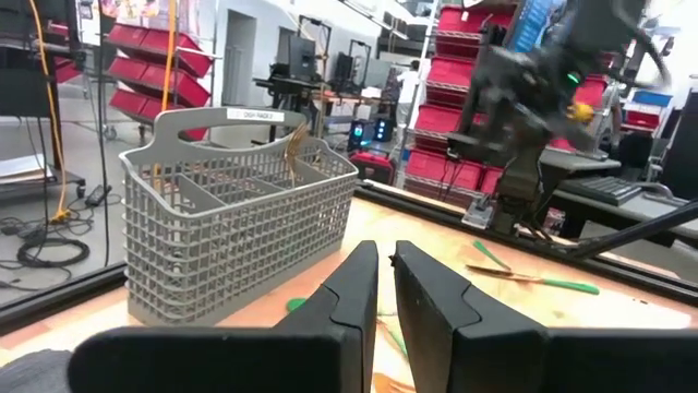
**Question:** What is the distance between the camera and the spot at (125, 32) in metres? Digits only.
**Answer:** 3.31

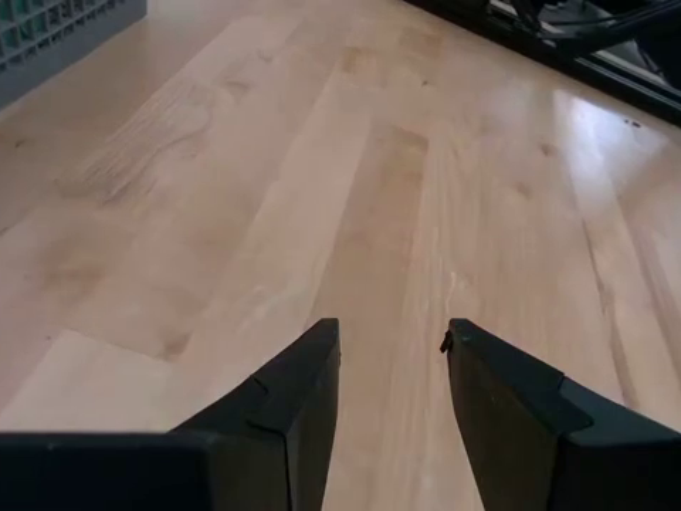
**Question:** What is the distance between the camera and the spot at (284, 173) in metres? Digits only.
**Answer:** 0.30

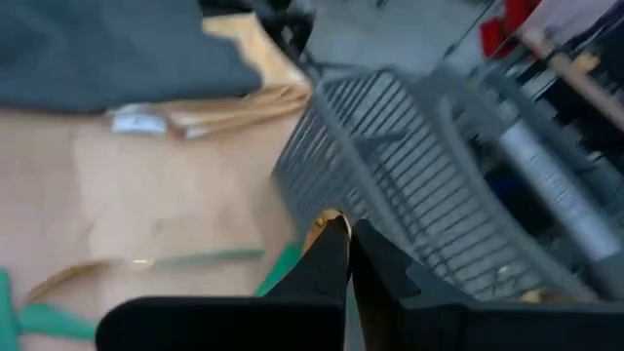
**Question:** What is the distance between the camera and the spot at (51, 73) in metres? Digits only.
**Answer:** 0.29

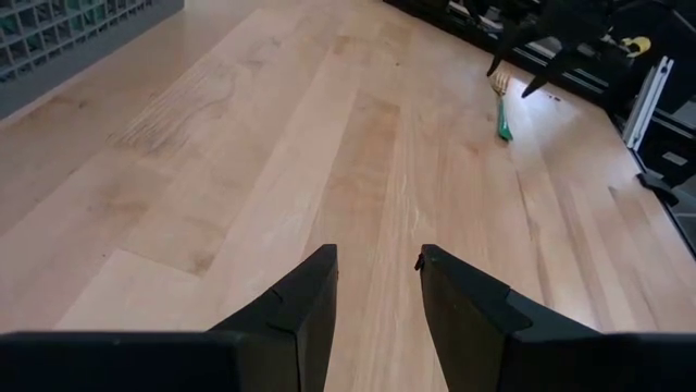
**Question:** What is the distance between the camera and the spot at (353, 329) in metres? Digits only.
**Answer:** 0.21

